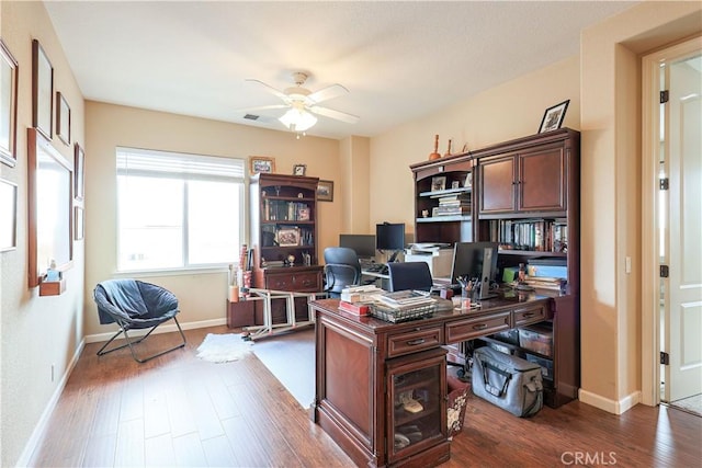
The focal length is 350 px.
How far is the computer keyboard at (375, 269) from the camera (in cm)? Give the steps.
Endpoints: (361, 268), (388, 269)
True size ≈ 36.6 cm
Size in the image = √((388 − 361)² + (269 − 268)²) = 27 px
Depth = focal length × true size ÷ size in the image = 350 × 36.6 ÷ 27 = 474.4 cm
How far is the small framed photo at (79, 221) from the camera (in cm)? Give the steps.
Endpoints: (79, 206), (79, 241)
True size ≈ 35.0 cm
Size in the image = 241 − 206 = 35 px
Depth = focal length × true size ÷ size in the image = 350 × 35.0 ÷ 35 = 350.0 cm
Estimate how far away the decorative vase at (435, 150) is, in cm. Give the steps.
Endpoints: (437, 134), (430, 160)
True size ≈ 31.6 cm
Size in the image = √((437 − 430)² + (160 − 134)²) = 27 px
Depth = focal length × true size ÷ size in the image = 350 × 31.6 ÷ 27 = 409.6 cm
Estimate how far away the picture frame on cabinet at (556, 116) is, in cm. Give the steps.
Endpoints: (569, 99), (538, 133)
True size ≈ 39.2 cm
Size in the image = √((569 − 538)² + (133 − 99)²) = 46 px
Depth = focal length × true size ÷ size in the image = 350 × 39.2 ÷ 46 = 298.3 cm
